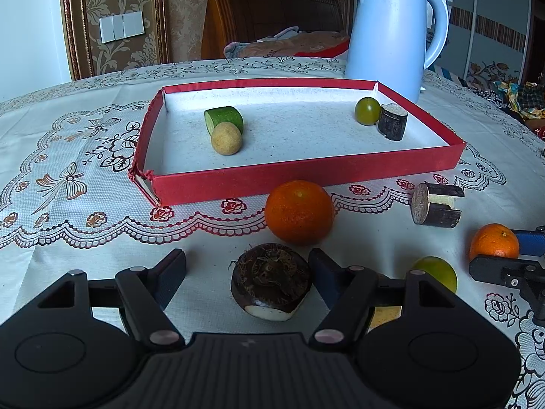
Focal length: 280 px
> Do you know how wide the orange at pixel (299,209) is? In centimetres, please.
About 4.4 centimetres.
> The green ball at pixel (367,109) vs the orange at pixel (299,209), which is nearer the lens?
The orange.
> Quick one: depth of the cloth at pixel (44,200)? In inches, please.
About 8.0 inches.
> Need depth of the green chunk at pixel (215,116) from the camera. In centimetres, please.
About 26.2 centimetres.
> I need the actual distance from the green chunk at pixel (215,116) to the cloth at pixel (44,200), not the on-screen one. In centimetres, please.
About 18.1 centimetres.
